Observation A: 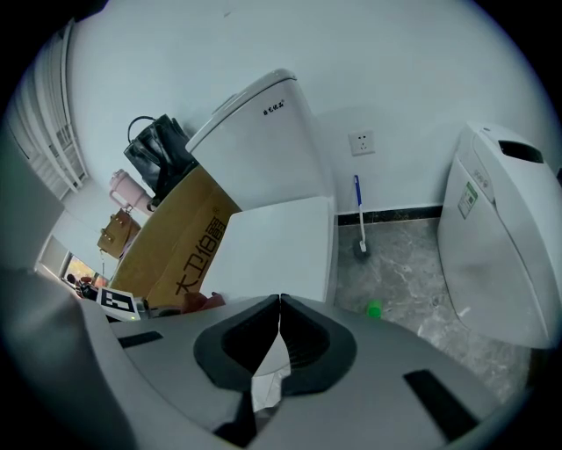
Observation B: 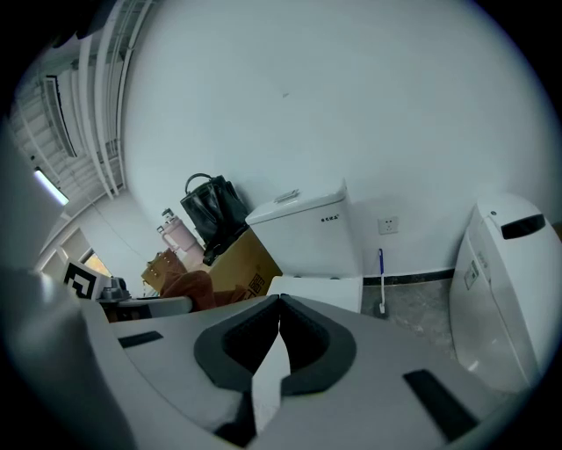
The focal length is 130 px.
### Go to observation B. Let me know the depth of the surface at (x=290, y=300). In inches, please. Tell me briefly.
The surface at (x=290, y=300) is at a depth of 3.2 inches.

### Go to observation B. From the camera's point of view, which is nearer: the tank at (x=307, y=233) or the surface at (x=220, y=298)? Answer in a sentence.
Between the tank at (x=307, y=233) and the surface at (x=220, y=298), the lens is nearest to the surface at (x=220, y=298).

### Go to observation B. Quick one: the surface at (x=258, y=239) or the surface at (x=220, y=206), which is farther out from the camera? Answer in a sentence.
Looking at the surface at (x=220, y=206) and the surface at (x=258, y=239), the one further back is the surface at (x=258, y=239).

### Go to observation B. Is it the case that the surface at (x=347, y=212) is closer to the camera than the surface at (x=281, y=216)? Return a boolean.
true

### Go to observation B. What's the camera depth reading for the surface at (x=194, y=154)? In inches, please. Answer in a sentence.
The image puts the surface at (x=194, y=154) at a depth of 26.2 inches.

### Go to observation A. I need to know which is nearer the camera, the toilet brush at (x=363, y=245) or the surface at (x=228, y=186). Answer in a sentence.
From the camera's viewpoint, the closer of the toilet brush at (x=363, y=245) and the surface at (x=228, y=186) is the surface at (x=228, y=186).

